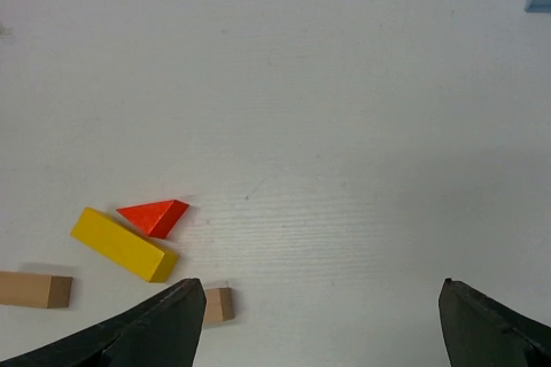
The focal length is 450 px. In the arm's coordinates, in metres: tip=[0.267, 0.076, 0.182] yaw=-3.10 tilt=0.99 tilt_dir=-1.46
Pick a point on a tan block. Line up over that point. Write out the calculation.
Tan block: at (13, 288)
Going straight down, the gripper lands at: (349, 288)
Error right in the image ≈ -0.251 m
Error up in the image ≈ 0.001 m
Image right, in the arm's axes = (cos(yaw), sin(yaw)) = (cos(-3.10), sin(-3.10)) = (-0.999, -0.042)
Image up, in the arm's axes = (-sin(yaw), cos(yaw)) = (0.042, -0.999)
Move = error right · image right + error up · image up = -0.251 · (-0.999, -0.042) + 0.001 · (0.042, -0.999) = (0.251, 0.010) m
New position = tip + move = (0.267, 0.076) + (0.251, 0.010) = (0.518, 0.086) m
Distance to move = √(0.251² + 0.010²) = 0.251 m
Lined up already (within 0.02 m)? 0.251 ≥ 0.02, so no
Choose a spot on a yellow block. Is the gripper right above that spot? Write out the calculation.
Yellow block: at (150, 262)
Going straight down, the gripper lands at: (349, 288)
Error right in the image ≈ -0.141 m
Error up in the image ≈ 0.020 m
Image right, in the arm's axes = (cos(yaw), sin(yaw)) = (cos(-3.10), sin(-3.10)) = (-0.999, -0.042)
Image up, in the arm's axes = (-sin(yaw), cos(yaw)) = (0.042, -0.999)
Move = error right · image right + error up · image up = -0.141 · (-0.999, -0.042) + 0.020 · (0.042, -0.999) = (0.142, -0.014) m
New position = tip + move = (0.267, 0.076) + (0.142, -0.014) = (0.409, 0.062) m
Distance to move = √(0.142² + (-0.014)²) = 0.143 m
Lined up (within 0.02 m)? 0.143 ≥ 0.02, so no
